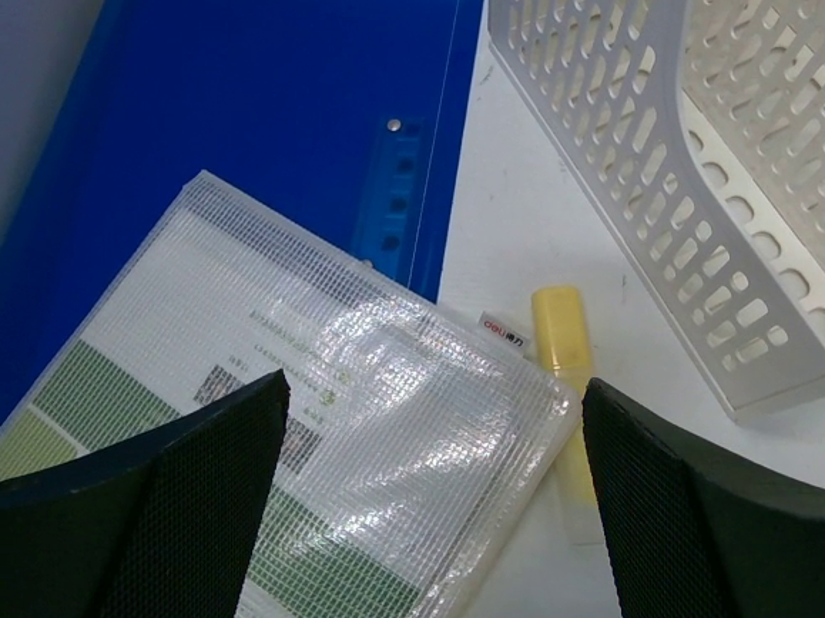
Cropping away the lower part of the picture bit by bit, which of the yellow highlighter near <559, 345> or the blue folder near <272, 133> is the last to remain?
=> the blue folder
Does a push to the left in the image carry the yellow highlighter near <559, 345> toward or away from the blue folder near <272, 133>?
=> toward
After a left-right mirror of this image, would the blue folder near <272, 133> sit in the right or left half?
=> right
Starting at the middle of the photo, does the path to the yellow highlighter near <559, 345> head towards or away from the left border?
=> away from
